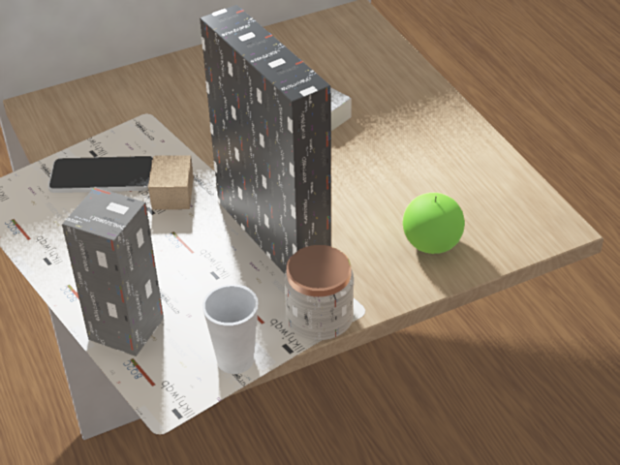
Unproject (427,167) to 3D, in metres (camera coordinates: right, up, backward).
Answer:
(0.175, 0.097, -1.680)

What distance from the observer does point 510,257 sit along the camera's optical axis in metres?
1.539

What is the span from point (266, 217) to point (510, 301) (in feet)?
4.407

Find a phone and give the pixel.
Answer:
(101,173)

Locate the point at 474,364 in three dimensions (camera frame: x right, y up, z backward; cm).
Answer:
(37.3, -30.1, -257.2)

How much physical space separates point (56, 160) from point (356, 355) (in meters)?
1.100

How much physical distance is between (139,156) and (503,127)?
1714 mm

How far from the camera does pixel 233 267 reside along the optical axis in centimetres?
153.3

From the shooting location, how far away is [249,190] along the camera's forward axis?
4.948ft

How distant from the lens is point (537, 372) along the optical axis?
2.552 meters

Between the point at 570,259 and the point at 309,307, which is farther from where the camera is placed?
the point at 570,259

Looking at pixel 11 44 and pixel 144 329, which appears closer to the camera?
pixel 144 329

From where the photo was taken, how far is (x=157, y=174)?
1.610 m

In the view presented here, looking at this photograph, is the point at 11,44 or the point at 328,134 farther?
the point at 11,44

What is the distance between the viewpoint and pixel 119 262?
1.309m

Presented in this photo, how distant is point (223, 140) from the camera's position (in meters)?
1.517

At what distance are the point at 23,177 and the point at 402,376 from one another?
1.152 meters

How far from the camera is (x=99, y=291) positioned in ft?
4.463
